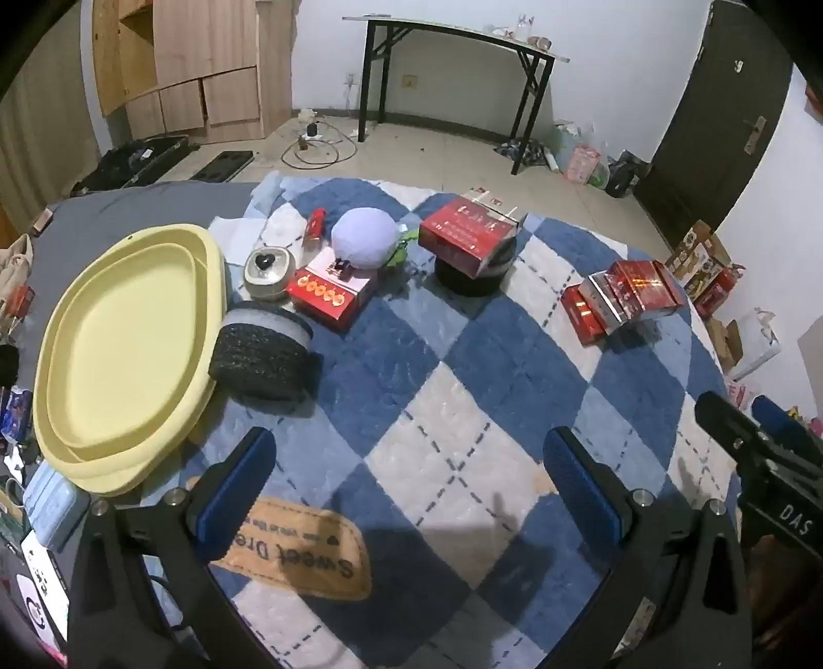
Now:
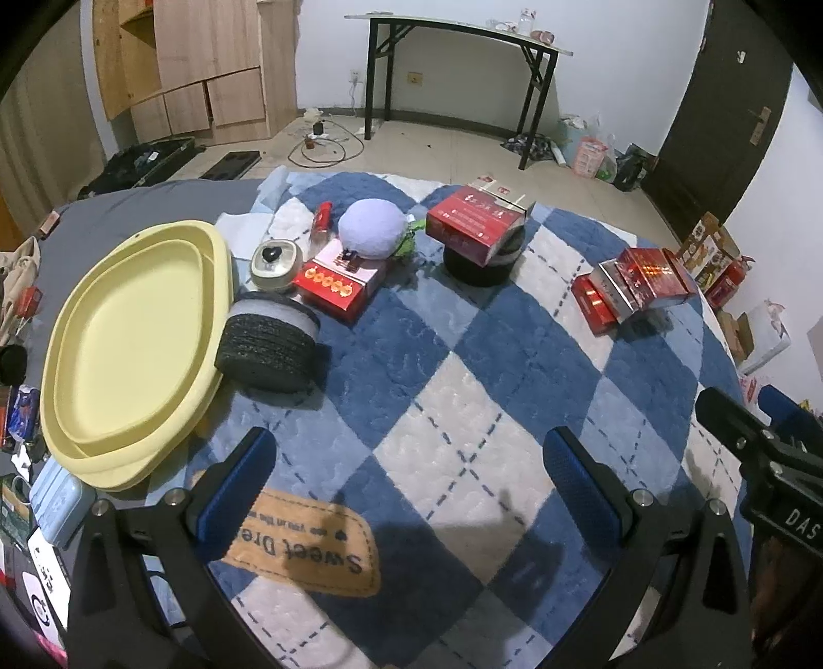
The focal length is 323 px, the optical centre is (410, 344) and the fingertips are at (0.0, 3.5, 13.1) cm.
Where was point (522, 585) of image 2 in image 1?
[510, 589]
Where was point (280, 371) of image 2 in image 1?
[273, 381]
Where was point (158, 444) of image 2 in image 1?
[152, 450]
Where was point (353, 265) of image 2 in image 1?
[345, 274]
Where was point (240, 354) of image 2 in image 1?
[234, 364]
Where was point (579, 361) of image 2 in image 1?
[567, 371]
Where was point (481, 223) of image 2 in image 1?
[473, 236]
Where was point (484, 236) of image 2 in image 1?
[476, 249]
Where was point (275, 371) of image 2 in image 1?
[269, 381]
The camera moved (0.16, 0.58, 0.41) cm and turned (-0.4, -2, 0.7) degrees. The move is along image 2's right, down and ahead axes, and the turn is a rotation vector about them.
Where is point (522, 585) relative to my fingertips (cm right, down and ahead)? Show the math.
Same point in image 1: (510, 589)
Lens distortion: too large to triangulate
Depth by eye ≈ 16.7 cm
Right of the camera ≈ 7.7 cm
Down from the camera ≈ 16.7 cm
Offset = (right, down, depth) − fingertips = (7.7, 16.7, 16.7) − (0.0, 3.5, 13.1) = (7.7, 13.2, 3.6) cm
Between the fingers? no
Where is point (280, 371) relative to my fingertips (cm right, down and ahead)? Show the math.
Same point in image 1: (273, 381)
Lens distortion: small
With the camera's turn undone = (273, 381) rotated by (0.4, 2, -0.7) degrees = (287, 380)
Shift in y = 380 − 371 = 9 px, too small to triangulate
Depth by eye ≈ 18.4 cm
Right of the camera ≈ -7.9 cm
Down from the camera ≈ 1.7 cm
Offset = (right, down, depth) − fingertips = (-7.9, 1.7, 18.4) − (0.0, 3.5, 13.1) = (-7.9, -1.8, 5.3) cm
Between the fingers? no
